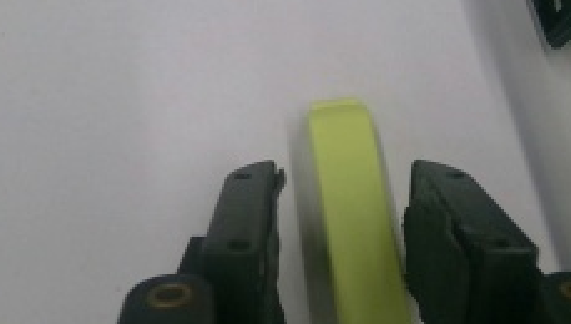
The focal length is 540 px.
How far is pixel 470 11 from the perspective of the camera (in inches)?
5.20

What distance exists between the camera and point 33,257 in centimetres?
11.8

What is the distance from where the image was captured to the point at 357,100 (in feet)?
0.412

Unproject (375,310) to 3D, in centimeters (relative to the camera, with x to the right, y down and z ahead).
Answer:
(1.7, 2.8, 10.3)

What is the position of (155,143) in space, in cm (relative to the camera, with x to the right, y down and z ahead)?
(-3.0, -0.4, 12.5)

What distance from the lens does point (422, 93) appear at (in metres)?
0.126

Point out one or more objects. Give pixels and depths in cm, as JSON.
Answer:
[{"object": "yellow-green strip", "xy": [360, 272], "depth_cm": 10.5}]

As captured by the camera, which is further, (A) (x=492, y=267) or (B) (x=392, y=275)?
(B) (x=392, y=275)

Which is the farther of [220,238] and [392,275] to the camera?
[392,275]

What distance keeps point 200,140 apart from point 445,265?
0.067 m

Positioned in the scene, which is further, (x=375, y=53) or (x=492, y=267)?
(x=375, y=53)

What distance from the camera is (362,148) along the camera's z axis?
11.4 cm

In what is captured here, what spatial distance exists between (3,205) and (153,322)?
0.078 meters

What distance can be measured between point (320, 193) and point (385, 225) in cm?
1.5

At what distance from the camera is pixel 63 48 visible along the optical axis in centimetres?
13.5

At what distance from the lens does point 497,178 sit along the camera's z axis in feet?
0.389

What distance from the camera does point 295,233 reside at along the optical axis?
0.117m
